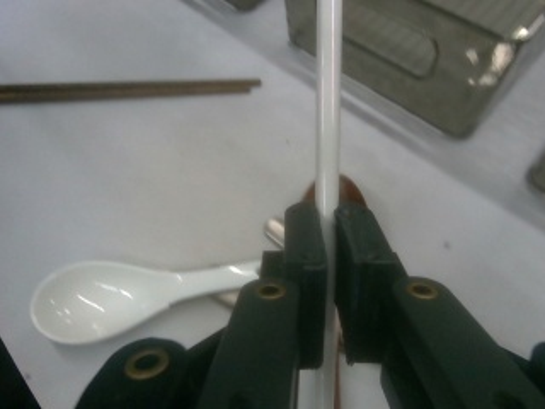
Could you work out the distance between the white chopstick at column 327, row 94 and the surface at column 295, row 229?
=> 3.0 cm
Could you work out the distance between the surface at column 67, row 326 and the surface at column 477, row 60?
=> 24.2 cm
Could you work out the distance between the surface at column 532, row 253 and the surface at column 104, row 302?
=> 22.7 cm
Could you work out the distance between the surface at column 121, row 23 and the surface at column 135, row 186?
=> 16.4 cm
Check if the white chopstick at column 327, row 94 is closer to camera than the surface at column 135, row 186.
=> Yes
